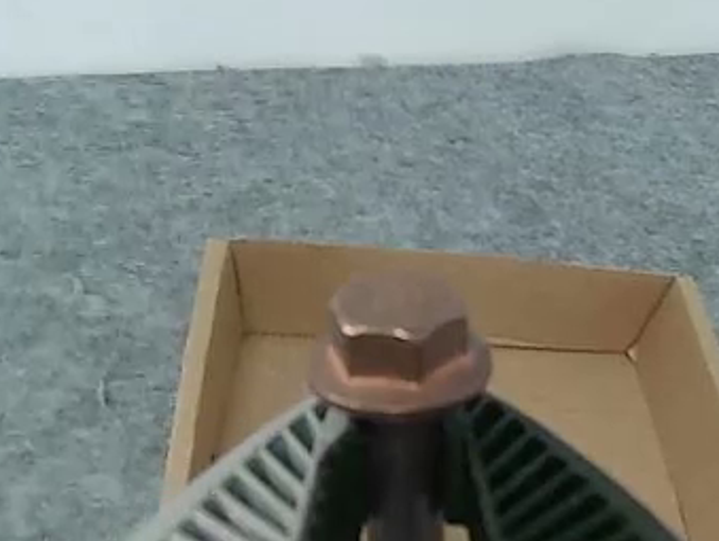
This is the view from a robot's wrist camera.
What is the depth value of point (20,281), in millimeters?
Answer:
353 mm
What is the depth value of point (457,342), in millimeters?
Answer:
108 mm
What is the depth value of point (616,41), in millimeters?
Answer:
524 mm
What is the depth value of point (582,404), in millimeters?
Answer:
322 mm
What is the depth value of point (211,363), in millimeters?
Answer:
278 mm
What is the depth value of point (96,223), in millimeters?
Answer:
379 mm
